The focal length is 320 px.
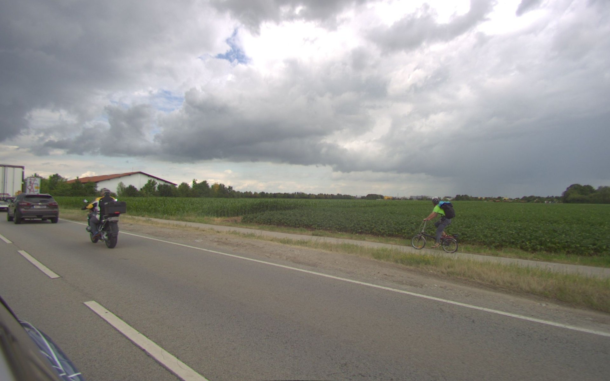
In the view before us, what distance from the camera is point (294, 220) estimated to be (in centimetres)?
1745

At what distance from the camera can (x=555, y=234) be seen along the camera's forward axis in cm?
1038

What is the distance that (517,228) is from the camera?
472 inches

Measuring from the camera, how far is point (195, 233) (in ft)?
43.8

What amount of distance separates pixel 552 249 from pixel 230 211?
21.2 meters

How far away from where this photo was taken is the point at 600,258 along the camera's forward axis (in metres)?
9.00

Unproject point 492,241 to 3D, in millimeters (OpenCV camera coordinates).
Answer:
(6718, 1769, 11085)

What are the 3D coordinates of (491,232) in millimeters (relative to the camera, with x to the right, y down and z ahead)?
(7134, 1563, 11832)

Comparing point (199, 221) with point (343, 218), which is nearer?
point (343, 218)

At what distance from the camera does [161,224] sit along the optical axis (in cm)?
1686

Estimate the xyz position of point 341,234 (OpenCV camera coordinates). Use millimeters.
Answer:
(1883, 2026, 14549)

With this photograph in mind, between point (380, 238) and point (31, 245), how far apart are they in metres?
11.9

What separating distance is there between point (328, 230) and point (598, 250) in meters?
10.0

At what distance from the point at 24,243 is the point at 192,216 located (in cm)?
1510

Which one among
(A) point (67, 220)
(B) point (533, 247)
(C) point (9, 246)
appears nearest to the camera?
(C) point (9, 246)

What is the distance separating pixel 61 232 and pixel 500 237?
1715 centimetres

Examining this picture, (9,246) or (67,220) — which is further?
(67,220)

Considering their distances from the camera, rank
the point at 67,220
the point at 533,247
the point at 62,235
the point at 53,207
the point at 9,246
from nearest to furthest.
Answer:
the point at 9,246 → the point at 533,247 → the point at 62,235 → the point at 53,207 → the point at 67,220

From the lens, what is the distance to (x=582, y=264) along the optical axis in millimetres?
8700

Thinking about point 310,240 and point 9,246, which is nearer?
point 9,246

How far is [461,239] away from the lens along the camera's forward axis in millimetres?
10158

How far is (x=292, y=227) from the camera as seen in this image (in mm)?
17444

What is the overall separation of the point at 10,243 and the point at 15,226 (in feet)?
27.0
